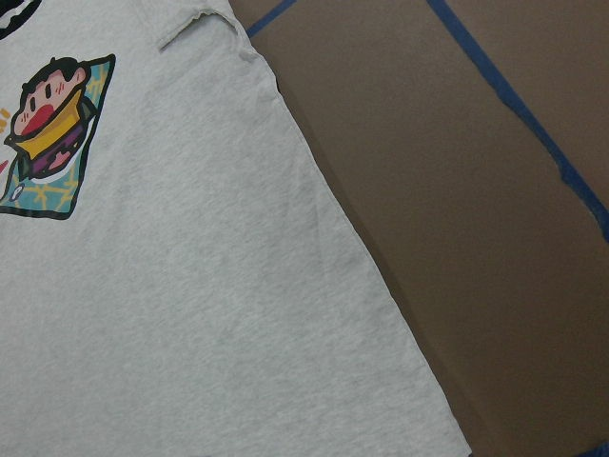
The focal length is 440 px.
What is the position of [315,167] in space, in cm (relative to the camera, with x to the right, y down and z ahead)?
(0.8, -4.6, 33.9)

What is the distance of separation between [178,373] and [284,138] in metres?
0.209

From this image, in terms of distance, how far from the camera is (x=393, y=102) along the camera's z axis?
0.327 metres

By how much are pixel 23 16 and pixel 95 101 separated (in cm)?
22.5

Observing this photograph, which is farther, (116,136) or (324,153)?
(116,136)

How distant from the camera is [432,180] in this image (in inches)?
11.91

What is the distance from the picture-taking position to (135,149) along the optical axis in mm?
429

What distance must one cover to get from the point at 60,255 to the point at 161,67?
0.709ft

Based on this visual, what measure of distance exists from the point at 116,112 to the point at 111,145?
3.6cm

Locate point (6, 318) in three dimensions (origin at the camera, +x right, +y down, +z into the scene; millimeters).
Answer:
(-316, 96, 463)

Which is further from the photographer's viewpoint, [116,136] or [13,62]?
[13,62]

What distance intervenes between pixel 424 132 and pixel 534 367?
6.53 inches

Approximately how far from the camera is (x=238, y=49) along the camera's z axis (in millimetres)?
399

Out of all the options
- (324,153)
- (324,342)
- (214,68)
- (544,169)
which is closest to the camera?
(544,169)

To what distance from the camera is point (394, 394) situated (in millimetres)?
283

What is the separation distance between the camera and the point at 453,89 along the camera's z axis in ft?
1.014

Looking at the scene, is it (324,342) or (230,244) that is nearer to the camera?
(324,342)

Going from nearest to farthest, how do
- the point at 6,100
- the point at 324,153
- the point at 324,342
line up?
the point at 324,342
the point at 324,153
the point at 6,100

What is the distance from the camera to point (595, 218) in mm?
257

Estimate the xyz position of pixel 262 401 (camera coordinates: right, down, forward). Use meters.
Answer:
(-0.032, 0.127, 0.320)

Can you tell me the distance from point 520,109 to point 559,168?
0.047 m

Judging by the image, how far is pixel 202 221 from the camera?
1.240 ft

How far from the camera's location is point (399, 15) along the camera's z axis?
34.0 cm
